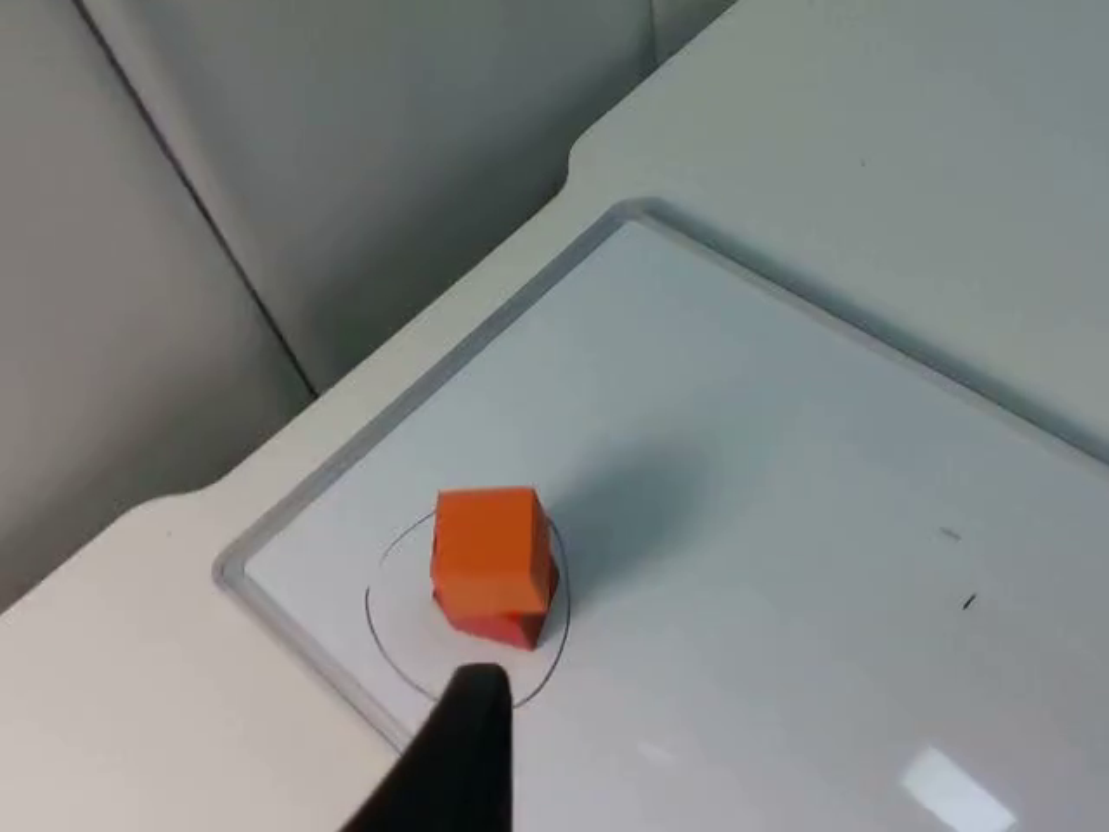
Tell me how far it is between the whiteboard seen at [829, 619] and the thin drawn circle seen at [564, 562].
It comes to 150 mm.
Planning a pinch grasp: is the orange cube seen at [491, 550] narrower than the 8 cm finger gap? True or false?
true
